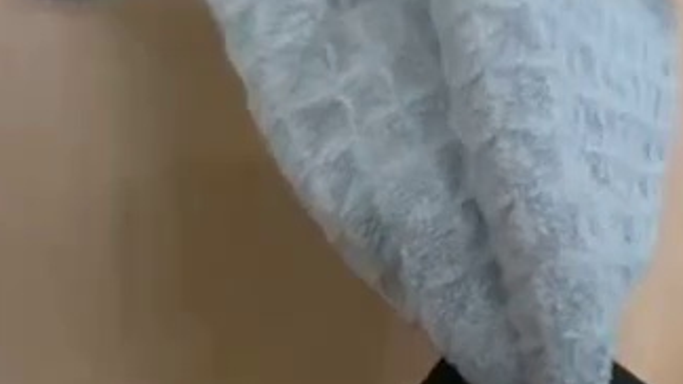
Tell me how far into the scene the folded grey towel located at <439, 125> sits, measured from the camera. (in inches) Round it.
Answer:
4 inches
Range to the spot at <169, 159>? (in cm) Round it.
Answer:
14 centimeters
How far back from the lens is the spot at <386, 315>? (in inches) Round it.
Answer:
6 inches
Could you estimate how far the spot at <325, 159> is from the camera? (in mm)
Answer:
91 millimeters
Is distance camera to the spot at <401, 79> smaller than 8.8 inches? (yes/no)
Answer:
yes
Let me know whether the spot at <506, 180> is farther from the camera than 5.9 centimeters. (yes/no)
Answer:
yes
